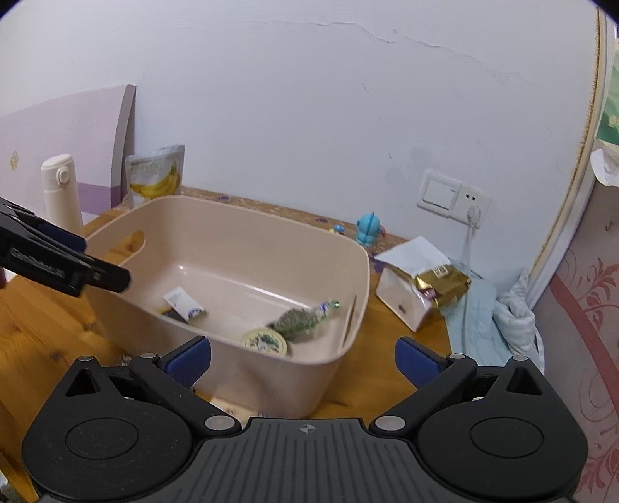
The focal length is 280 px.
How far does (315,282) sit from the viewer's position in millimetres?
386

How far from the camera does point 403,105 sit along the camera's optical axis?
0.515m

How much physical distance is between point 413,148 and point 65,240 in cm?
62.8

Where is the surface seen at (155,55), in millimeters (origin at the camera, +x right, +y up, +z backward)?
(-400, 574, -524)

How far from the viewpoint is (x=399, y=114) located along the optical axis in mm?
527

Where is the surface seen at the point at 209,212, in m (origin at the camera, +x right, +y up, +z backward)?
(-0.134, 0.083, -0.377)

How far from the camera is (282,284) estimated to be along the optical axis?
1.319 ft

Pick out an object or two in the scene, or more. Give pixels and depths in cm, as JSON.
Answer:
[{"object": "gold packet", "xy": [445, 284], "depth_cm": 40.7}, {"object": "pale blue cloth", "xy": [491, 321], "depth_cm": 52.3}, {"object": "white paper bag", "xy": [410, 283], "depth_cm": 39.8}, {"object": "beige bin", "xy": [348, 267], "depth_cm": 35.1}]

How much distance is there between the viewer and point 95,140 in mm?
604

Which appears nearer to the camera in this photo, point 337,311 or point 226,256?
point 337,311

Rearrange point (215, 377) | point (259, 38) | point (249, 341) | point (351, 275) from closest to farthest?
point (215, 377), point (249, 341), point (351, 275), point (259, 38)

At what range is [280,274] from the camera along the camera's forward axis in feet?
1.298

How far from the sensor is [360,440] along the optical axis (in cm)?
5.2

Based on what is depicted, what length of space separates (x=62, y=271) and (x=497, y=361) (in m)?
0.642

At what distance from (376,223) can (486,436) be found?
549 mm

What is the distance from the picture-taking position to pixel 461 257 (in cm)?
66.4

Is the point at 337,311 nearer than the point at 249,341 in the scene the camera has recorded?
No

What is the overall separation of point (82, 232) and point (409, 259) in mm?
565
